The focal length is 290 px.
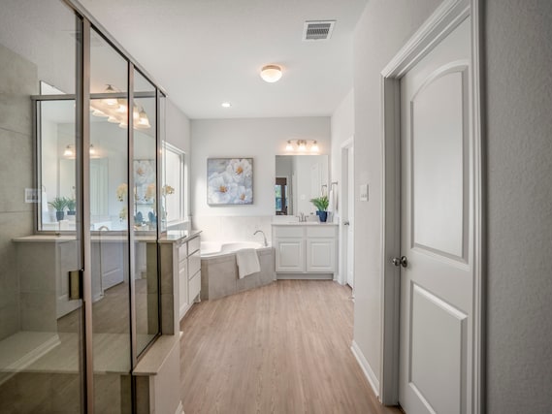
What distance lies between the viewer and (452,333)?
1297 mm

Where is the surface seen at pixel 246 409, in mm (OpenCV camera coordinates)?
(-180, 1232, 1769)

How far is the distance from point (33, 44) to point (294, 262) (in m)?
4.17

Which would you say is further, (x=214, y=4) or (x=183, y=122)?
(x=183, y=122)

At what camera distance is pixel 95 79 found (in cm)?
111

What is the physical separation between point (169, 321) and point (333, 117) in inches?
165

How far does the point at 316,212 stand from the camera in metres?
4.94

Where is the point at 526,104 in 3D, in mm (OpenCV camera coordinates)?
(689, -284, 841)

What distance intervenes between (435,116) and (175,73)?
278cm

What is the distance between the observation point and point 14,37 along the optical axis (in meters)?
0.81

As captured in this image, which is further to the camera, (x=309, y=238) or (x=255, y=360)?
(x=309, y=238)

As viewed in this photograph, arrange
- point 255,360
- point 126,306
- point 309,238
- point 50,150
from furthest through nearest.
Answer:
1. point 309,238
2. point 255,360
3. point 126,306
4. point 50,150

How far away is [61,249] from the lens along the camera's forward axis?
978 millimetres

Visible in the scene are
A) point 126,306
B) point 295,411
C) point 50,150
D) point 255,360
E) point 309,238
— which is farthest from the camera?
point 309,238

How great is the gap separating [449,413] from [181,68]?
345 cm

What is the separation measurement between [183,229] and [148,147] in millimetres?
3220

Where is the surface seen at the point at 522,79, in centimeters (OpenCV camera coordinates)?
(69, -36, 85)

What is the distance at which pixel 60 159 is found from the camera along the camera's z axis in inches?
37.2

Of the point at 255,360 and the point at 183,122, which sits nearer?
the point at 255,360

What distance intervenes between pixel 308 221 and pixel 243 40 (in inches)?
121

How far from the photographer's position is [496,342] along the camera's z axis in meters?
0.96

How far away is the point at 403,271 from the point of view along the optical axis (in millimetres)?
1782

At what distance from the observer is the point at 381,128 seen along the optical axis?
6.06 feet
